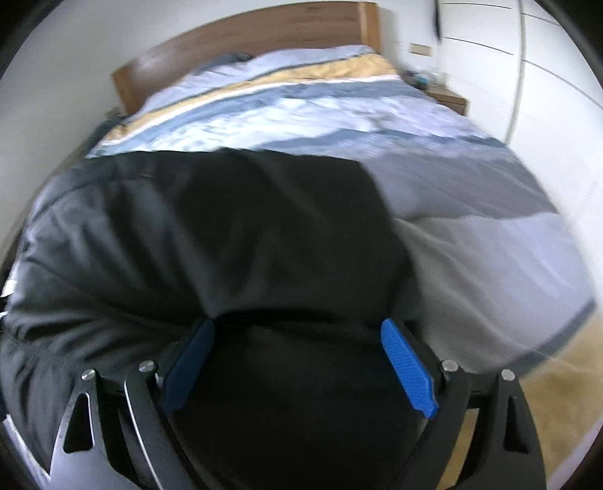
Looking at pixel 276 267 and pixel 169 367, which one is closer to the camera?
pixel 169 367

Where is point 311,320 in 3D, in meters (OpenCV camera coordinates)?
(0.006, 0.033, 0.111)

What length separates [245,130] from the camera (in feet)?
1.62

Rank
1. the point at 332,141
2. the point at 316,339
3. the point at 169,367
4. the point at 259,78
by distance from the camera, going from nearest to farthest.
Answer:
1. the point at 169,367
2. the point at 316,339
3. the point at 332,141
4. the point at 259,78

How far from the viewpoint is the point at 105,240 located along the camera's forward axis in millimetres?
97

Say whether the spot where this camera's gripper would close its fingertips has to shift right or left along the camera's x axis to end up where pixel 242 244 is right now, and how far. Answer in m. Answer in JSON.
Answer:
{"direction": "left", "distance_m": 0.030}

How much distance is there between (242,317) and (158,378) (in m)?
0.05

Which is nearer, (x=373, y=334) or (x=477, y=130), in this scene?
(x=373, y=334)

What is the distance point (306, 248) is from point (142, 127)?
1255 mm

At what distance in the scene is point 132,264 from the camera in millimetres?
99

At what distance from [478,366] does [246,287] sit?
202 mm

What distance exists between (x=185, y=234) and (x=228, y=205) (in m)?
0.03

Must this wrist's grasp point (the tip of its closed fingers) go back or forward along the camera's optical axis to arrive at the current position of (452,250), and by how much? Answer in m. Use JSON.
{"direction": "forward", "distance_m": 0.078}

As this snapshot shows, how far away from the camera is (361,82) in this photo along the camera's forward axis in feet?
2.42

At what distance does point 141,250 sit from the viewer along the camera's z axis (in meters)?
0.10

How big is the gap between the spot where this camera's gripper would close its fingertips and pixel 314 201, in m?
0.07

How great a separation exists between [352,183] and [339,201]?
0.03 meters

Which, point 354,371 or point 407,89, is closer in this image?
point 354,371

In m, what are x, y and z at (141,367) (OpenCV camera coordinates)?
(-0.058, 0.042, 0.062)

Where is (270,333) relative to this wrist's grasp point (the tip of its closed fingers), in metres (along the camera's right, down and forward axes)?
(-0.015, 0.003, -0.020)

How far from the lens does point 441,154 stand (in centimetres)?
32.8

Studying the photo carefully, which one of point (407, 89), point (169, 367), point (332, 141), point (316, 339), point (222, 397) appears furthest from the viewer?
point (407, 89)

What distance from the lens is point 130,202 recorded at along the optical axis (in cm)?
10.9

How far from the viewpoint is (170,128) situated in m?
0.66

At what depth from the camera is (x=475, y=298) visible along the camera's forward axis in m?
0.17

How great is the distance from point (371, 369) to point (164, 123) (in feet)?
3.57

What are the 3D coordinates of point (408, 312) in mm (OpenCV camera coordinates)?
(60, 32, 114)
